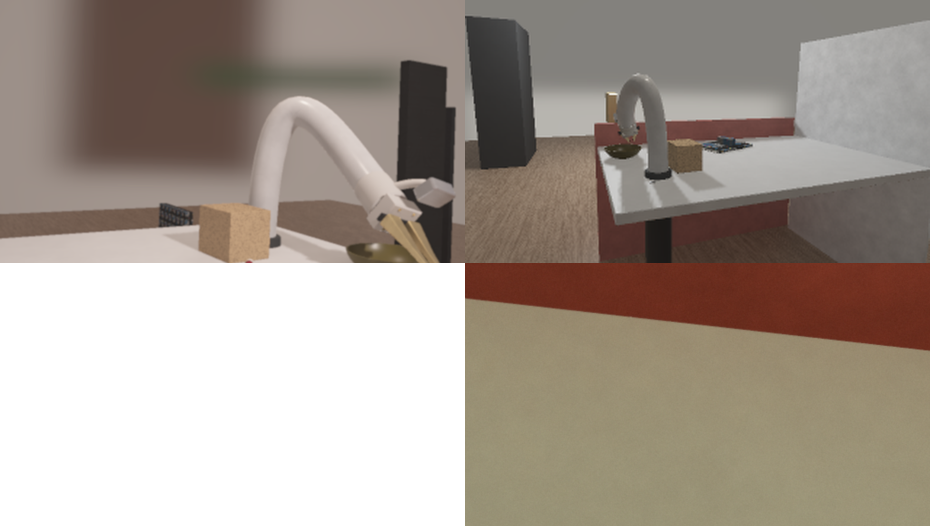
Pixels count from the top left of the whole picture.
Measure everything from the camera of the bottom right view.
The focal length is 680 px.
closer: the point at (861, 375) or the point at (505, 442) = The point at (505, 442).
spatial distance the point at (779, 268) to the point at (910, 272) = 50 millimeters.
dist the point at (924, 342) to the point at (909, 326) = 14 millimeters.
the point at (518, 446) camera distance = 166 millimeters.
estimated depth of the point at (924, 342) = 284 millimeters.
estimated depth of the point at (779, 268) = 246 millimeters.
